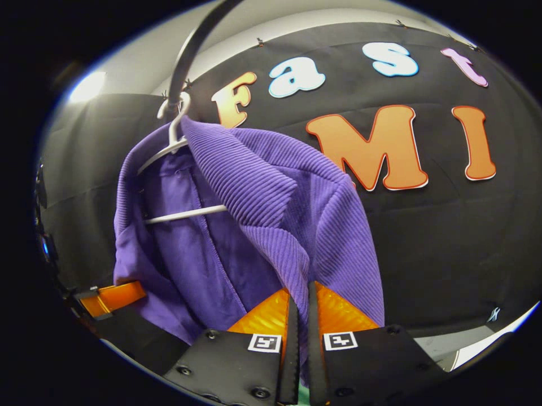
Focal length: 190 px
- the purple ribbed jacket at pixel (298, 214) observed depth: 16.2 cm
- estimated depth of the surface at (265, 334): 6.7 cm
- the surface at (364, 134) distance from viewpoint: 48.5 cm
